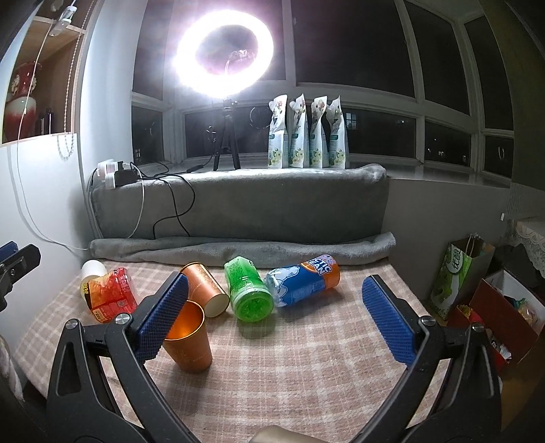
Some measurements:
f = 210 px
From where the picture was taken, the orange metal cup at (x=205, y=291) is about 29.6 cm away.
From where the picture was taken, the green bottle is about 28.7 cm away.
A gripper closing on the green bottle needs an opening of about 5.5 cm.
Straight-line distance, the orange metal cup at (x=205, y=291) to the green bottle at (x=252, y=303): 7.6 cm.
